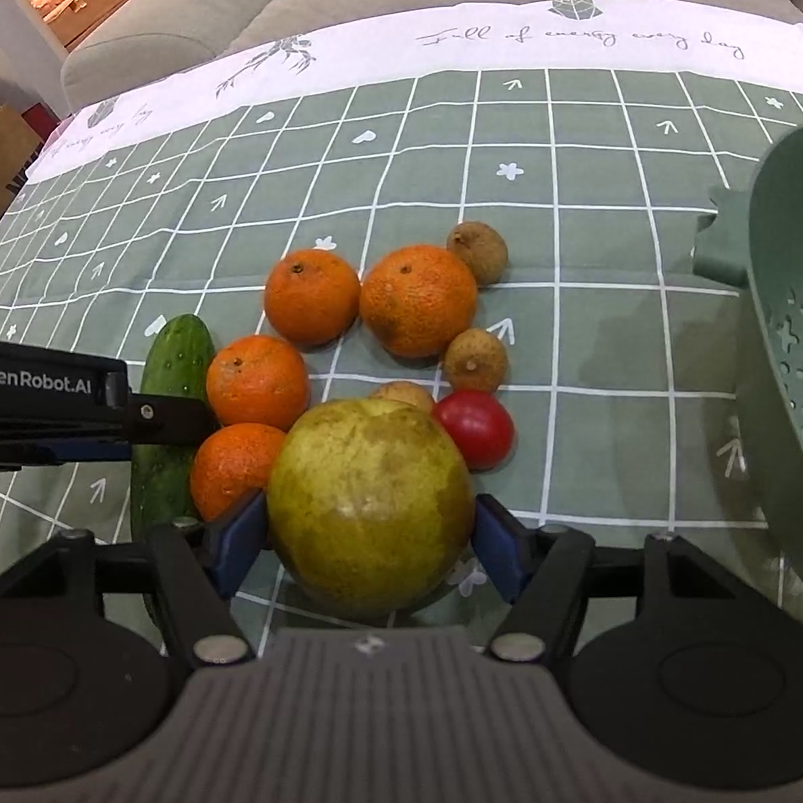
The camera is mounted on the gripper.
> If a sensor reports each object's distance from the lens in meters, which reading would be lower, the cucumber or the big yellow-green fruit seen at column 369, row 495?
the big yellow-green fruit
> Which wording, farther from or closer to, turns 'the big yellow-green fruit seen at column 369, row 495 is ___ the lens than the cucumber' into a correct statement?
closer to
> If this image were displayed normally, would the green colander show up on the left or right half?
right
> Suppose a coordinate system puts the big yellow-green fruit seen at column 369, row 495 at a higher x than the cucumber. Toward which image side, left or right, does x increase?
right
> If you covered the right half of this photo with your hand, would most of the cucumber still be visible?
yes
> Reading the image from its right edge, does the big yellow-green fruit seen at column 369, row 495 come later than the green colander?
yes
